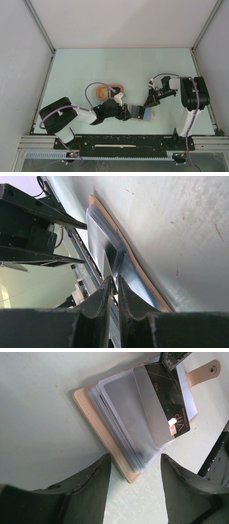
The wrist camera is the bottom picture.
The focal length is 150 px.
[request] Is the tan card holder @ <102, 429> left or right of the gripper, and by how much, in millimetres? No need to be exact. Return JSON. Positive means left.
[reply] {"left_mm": 31}
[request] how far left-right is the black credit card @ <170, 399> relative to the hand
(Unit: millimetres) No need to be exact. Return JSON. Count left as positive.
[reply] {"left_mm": -39}
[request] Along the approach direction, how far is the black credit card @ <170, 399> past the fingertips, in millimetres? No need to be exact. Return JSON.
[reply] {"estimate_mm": 61}
